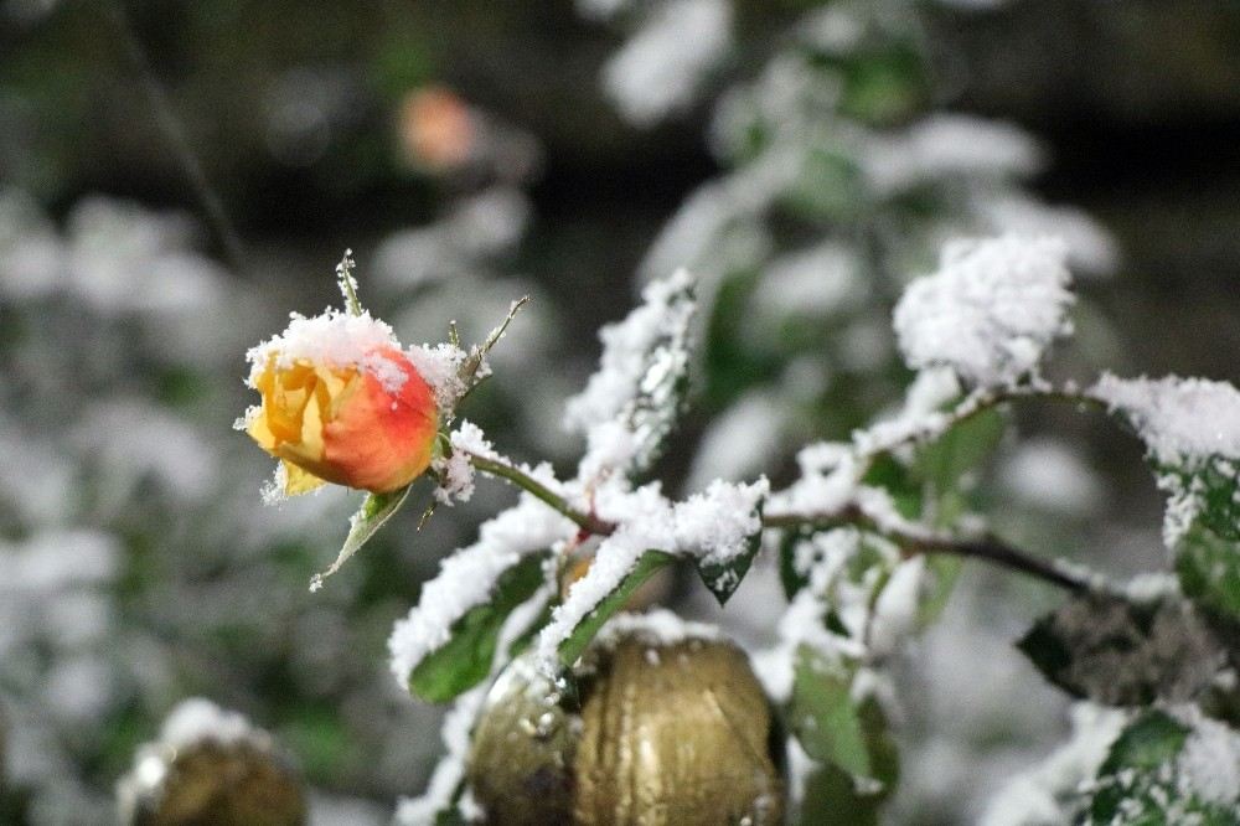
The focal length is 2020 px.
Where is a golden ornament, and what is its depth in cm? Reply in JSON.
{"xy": [633, 741], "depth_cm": 39.6}
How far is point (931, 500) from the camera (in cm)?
48.1
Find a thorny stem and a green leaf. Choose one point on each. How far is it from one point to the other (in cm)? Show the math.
Thorny stem: pixel (826, 522), depth ≈ 43.3 cm
Green leaf: pixel (1126, 650), depth ≈ 44.6 cm
Offset in the image plane ≈ 7.3 cm
Depth offset = 44.6 − 43.3 = 1.3 cm
Total distance = √(offset in the image plane² + depth offset²) = √(7.3² + 1.3²) = 7.4 cm
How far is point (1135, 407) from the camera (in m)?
0.42
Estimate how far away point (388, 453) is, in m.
0.36
